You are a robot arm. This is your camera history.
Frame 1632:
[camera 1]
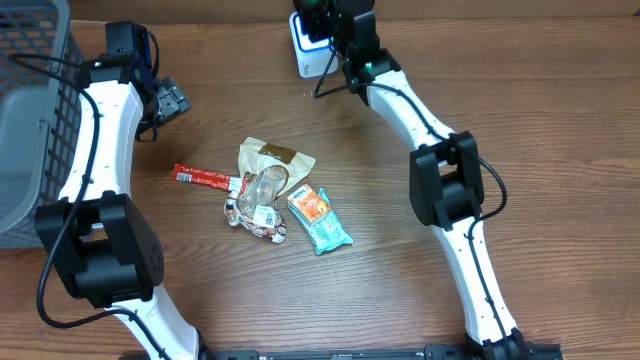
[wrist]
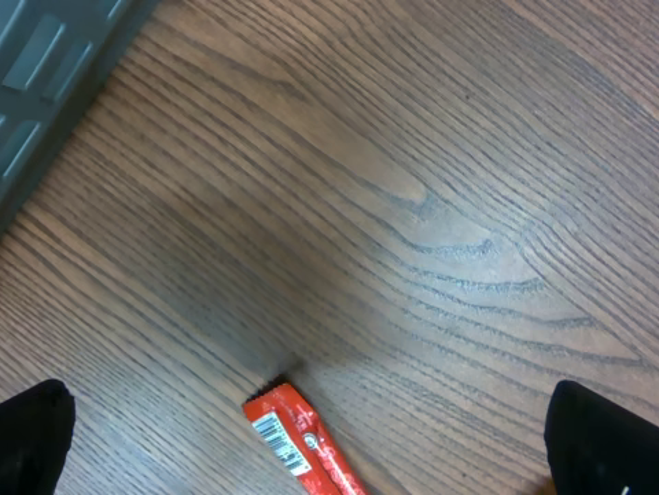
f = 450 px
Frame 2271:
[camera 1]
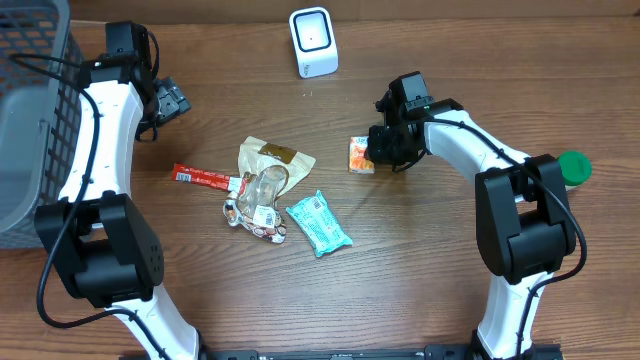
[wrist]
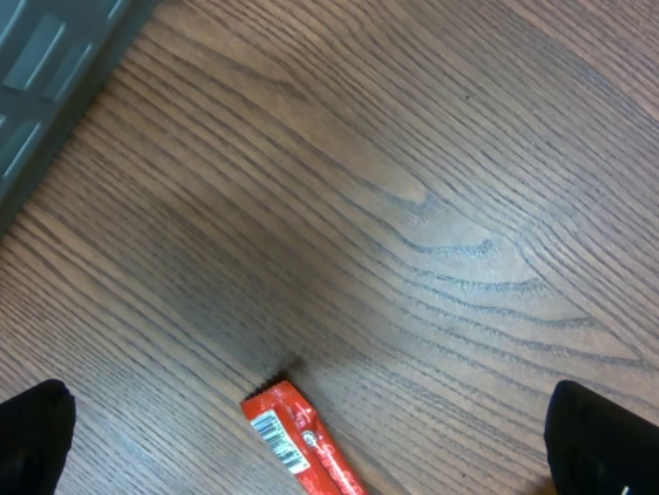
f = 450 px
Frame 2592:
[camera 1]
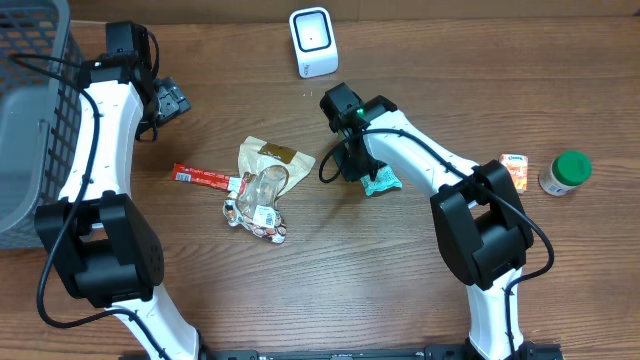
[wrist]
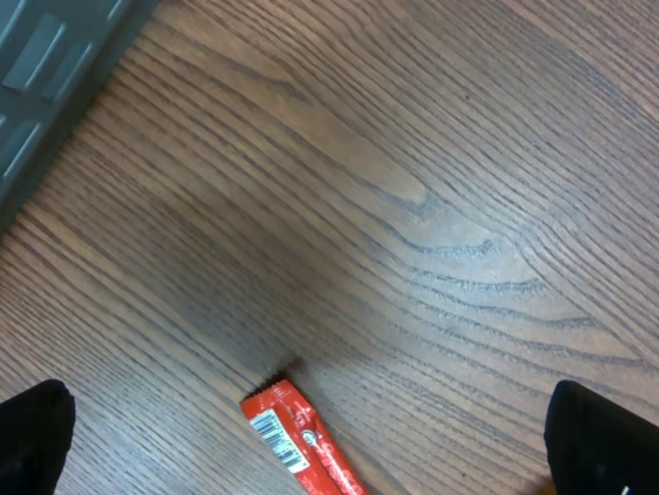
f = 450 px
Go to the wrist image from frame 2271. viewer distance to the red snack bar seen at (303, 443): 21.8 cm
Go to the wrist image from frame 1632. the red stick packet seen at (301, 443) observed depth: 21.8 cm
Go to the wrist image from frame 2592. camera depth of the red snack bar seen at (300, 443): 21.5 cm
